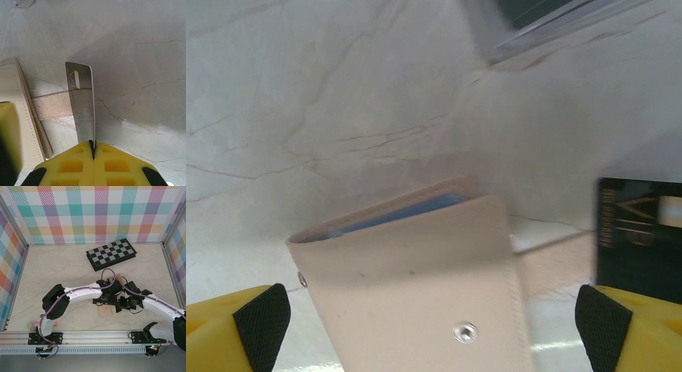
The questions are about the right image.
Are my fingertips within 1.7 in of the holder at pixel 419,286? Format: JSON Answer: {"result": true}
